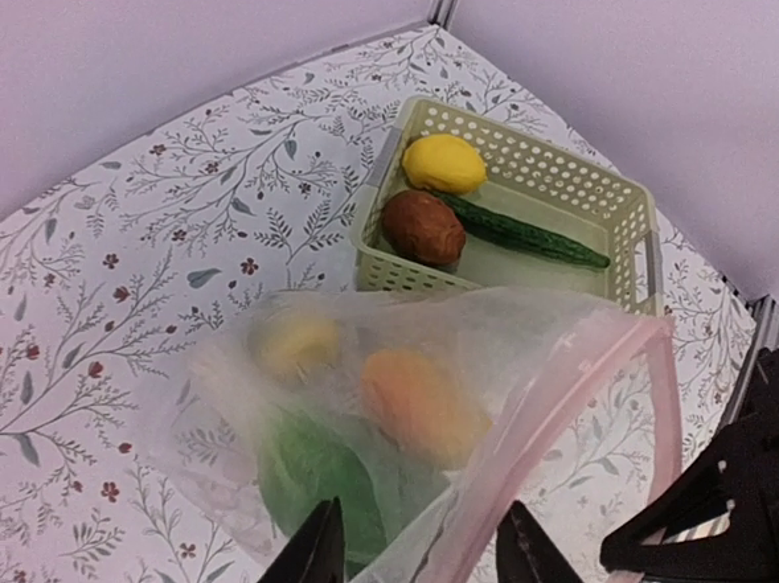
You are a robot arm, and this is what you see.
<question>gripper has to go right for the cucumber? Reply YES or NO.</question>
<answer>YES</answer>
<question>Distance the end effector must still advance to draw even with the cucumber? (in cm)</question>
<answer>Looks like 37.6 centimetres.</answer>
